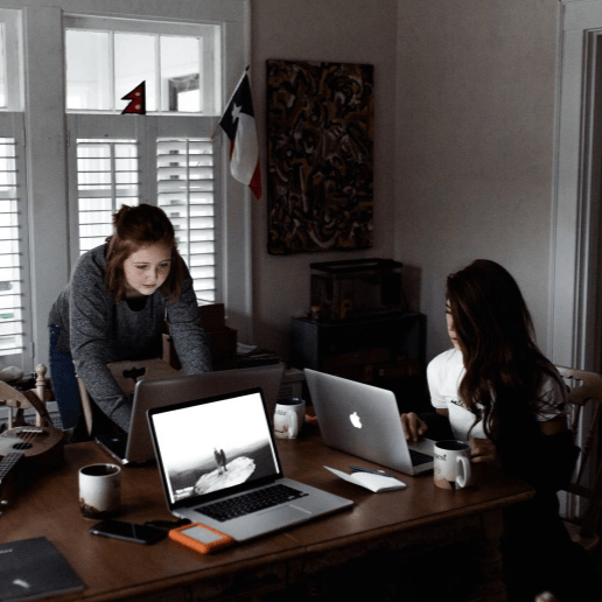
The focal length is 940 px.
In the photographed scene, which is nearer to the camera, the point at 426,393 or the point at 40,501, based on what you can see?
the point at 40,501

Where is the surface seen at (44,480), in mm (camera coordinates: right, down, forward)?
(-650, 455, 2374)

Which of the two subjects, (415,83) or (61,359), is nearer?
(61,359)

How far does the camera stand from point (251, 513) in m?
2.13

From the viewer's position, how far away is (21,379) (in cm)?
387

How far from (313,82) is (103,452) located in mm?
2501

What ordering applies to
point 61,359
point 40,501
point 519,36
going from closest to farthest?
point 40,501 < point 61,359 < point 519,36

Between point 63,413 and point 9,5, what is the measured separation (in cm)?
171

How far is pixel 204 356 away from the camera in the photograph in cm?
306

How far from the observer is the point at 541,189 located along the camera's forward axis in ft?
13.6

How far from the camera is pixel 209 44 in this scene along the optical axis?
4398 millimetres

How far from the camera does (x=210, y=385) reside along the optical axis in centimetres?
242

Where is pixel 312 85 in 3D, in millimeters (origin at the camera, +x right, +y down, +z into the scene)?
(53, -1033, 4549)

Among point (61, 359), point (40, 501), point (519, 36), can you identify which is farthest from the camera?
point (519, 36)

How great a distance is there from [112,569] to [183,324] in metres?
1.32

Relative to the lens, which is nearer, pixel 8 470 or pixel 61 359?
pixel 8 470

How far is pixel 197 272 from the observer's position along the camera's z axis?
447cm

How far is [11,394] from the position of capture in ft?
9.74

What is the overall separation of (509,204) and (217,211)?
4.43ft

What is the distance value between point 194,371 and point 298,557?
116 centimetres

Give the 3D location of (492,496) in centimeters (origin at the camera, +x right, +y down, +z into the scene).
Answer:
(46, 47, 226)

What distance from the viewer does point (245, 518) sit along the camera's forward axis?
210 centimetres

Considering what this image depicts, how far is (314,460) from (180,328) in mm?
762
